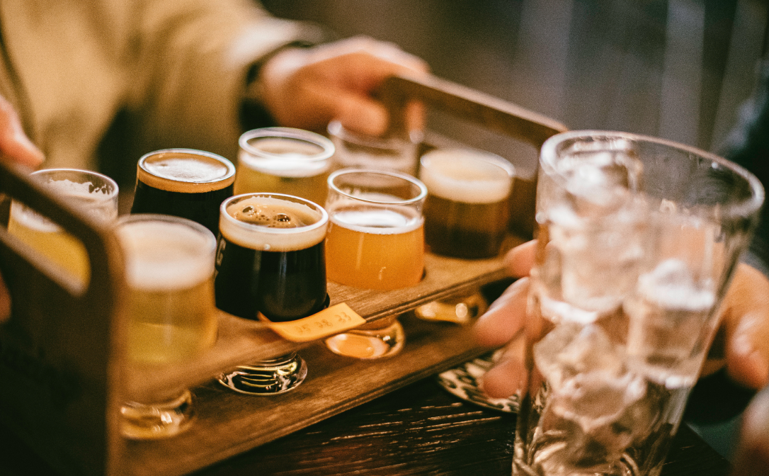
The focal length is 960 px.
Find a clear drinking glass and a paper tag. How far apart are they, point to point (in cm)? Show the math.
Clear drinking glass: at (166, 311), depth ≈ 41.5 cm
Paper tag: at (318, 324), depth ≈ 46.3 cm
Offset across the image ≈ 6.4 cm
Depth offset = 46.3 - 41.5 = 4.8 cm
Distance = √(offset across the image² + depth offset²) = √(6.4² + 4.8²) = 8.0 cm
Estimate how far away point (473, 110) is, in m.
0.63
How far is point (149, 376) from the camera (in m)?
0.40
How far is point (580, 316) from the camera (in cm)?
42.0
